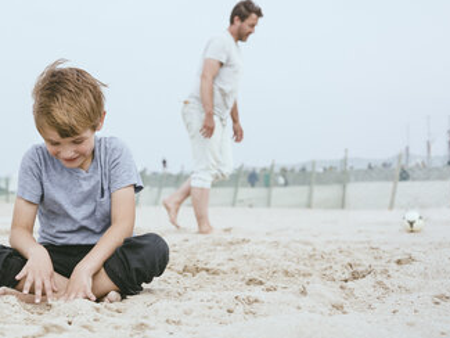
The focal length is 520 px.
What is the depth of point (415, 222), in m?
4.258
